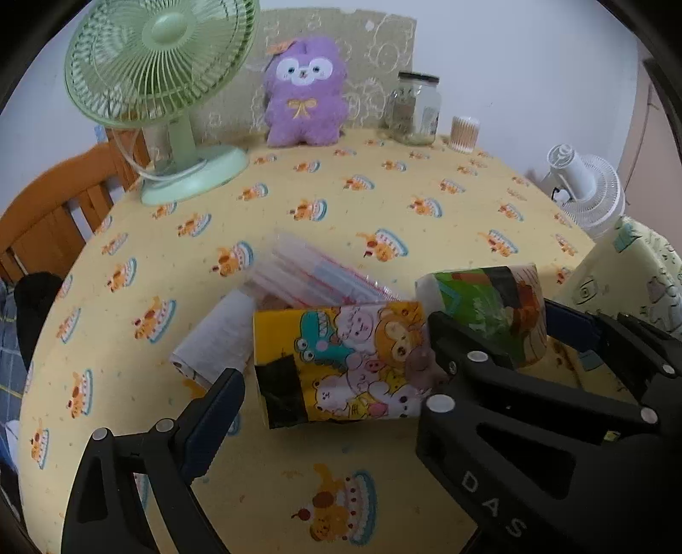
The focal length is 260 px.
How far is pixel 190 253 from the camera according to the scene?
0.197 meters

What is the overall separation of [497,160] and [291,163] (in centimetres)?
40.6

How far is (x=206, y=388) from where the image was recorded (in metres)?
0.117

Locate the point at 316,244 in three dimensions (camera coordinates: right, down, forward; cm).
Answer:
(-2.1, -4.2, 20.3)

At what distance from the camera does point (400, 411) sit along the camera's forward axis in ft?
0.337

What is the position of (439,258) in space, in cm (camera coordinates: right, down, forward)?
(7.6, -3.1, 19.6)

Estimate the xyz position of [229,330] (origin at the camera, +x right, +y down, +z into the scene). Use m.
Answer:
(-0.060, 0.017, 0.128)

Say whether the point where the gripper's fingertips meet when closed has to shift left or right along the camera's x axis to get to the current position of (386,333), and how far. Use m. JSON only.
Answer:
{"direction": "right", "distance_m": 0.018}

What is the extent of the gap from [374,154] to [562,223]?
11.79 inches

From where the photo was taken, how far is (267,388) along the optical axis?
0.100 meters

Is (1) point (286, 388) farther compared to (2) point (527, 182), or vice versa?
(2) point (527, 182)

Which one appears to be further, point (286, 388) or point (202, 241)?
point (202, 241)

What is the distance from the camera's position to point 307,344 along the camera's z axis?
0.105 meters

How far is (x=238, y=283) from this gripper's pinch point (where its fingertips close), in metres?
0.097

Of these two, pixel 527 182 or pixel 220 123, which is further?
pixel 220 123

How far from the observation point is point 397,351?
0.348 feet

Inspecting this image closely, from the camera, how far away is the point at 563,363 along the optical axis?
0.134 meters

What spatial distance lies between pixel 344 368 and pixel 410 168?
0.311 m

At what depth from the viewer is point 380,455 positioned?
0.349 ft

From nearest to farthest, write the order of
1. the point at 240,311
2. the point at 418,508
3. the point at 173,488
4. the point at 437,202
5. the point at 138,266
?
the point at 173,488
the point at 418,508
the point at 240,311
the point at 138,266
the point at 437,202

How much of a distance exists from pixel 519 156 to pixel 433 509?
0.840 metres

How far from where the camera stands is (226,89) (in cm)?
34.2

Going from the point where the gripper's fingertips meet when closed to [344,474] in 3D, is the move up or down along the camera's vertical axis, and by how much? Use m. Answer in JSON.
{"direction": "down", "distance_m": 0.046}

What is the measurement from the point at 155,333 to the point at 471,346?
0.184 metres

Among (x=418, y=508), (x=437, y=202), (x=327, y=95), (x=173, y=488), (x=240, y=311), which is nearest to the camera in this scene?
(x=173, y=488)

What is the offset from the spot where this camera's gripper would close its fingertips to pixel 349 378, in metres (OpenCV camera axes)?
(0.002, -0.002, -0.027)

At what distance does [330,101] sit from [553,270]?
0.390 m
